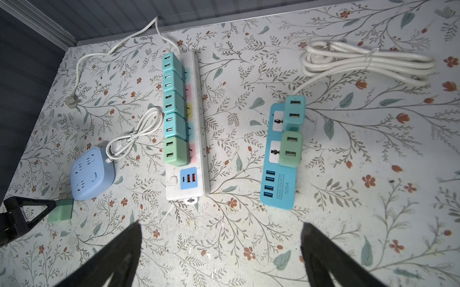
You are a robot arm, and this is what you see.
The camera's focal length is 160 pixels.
**Question:** In the camera's view, which way would the long white plastic power strip near x=187, y=195 need to slide to line up with the blue power strip near x=278, y=175: right or left?
**Answer:** Right

**Question:** Put a dot at the midpoint of the long white plastic power strip near x=187, y=195 and the blue power strip near x=278, y=175: is the long white plastic power strip near x=187, y=195 to the dot's right or left?
**Answer:** Left

